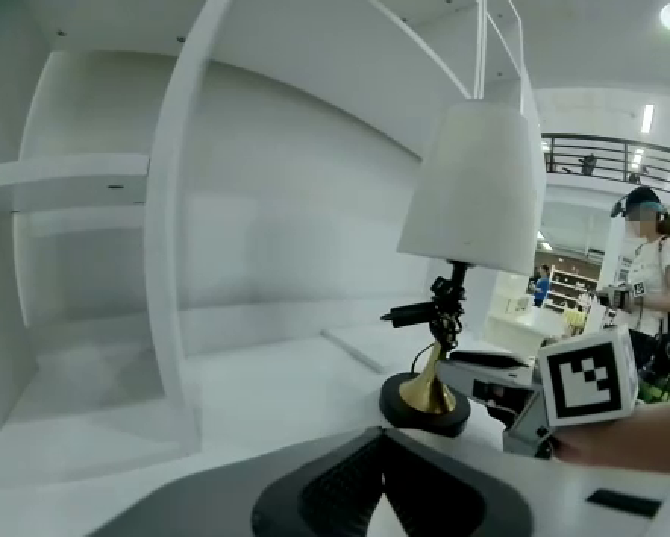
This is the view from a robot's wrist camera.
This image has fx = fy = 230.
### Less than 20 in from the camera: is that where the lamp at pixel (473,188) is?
yes

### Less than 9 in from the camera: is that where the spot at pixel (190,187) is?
no

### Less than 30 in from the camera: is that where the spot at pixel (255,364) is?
yes

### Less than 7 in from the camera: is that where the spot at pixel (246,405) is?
no

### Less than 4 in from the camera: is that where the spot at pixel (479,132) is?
no

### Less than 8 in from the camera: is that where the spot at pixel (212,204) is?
no

